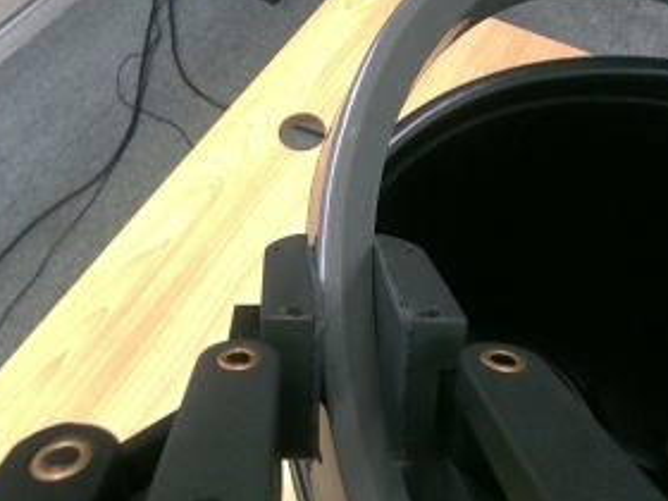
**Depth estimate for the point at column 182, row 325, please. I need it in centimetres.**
44.4

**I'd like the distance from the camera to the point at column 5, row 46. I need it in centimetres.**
146.1

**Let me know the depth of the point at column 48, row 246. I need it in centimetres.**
117.6

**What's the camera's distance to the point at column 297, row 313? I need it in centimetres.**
8.0

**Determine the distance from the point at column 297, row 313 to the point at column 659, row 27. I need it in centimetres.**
171.7

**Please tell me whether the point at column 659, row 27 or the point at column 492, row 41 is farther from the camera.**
point at column 659, row 27

